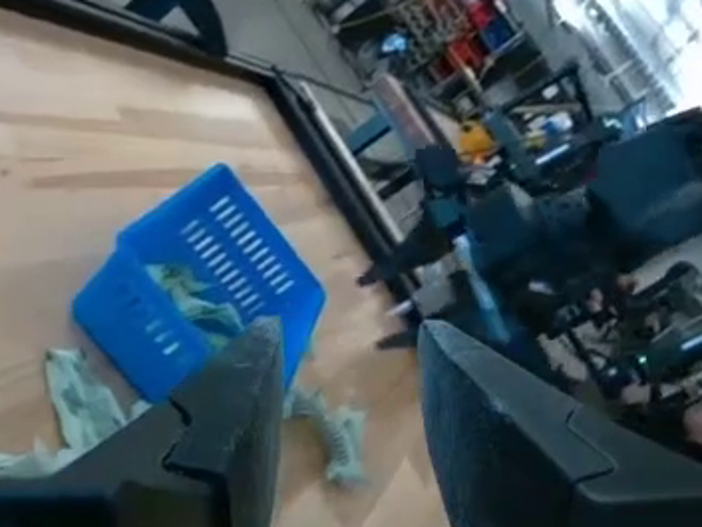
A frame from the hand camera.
I want to know how far the spot at pixel [685, 215] is from the camera. Tell me briefly.
The depth is 37 cm.

Is the spot at pixel [327, 142] or is the spot at pixel [215, 32] the farther one from the camera? Tell me briefly.
Looks like the spot at pixel [327, 142].

Give me the direct distance from the spot at pixel [6, 235] to the spot at pixel [172, 201]. Tell me briefly.
Around 8 cm, point to point.

The spot at pixel [172, 201]: less than 19 cm from camera?
no

Give the depth of the spot at pixel [116, 185] relative to the camera. Tell me briefly.
Close to 40 cm.

Depth of the spot at pixel [434, 18] from the viewer? Tell me briefly.
Depth: 400 cm.

